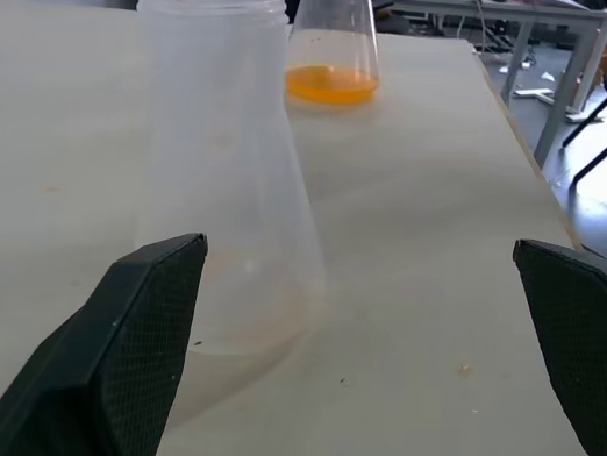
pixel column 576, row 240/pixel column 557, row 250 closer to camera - pixel column 557, row 250
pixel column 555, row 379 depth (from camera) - 3.4 inches
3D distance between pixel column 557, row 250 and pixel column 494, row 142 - 13.9 inches
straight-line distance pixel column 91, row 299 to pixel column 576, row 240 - 11.7 inches
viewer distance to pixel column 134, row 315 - 2.6 inches
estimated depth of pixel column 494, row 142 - 16.1 inches
